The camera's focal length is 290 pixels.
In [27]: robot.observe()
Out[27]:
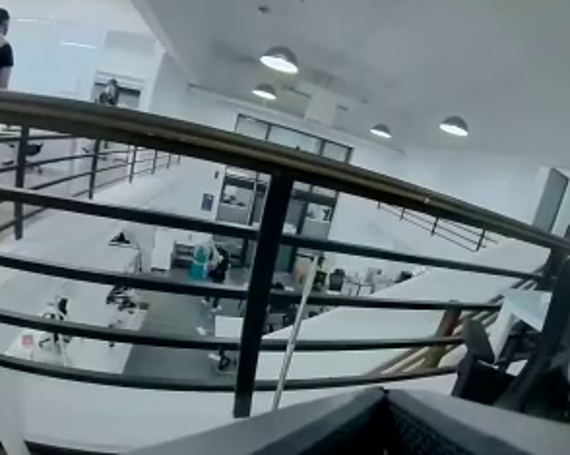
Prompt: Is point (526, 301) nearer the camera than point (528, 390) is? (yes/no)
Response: No

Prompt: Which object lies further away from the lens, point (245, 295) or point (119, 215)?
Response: Point (245, 295)

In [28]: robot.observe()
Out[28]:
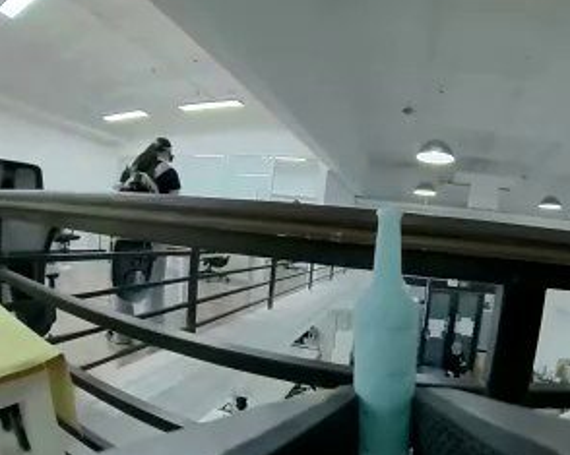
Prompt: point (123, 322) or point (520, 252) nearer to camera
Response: Point (520, 252)

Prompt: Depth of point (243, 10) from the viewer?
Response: Approx. 198.9 cm

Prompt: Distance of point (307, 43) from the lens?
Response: Approx. 269.8 cm

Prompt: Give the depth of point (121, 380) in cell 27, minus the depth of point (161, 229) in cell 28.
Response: 37.7 cm

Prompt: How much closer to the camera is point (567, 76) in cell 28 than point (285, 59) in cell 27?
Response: 152.8 cm

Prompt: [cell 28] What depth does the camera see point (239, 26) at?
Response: Approx. 204.8 cm

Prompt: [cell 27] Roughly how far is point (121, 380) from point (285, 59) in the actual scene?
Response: Approx. 396.8 cm

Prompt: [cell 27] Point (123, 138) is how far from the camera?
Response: Approx. 67.7 cm

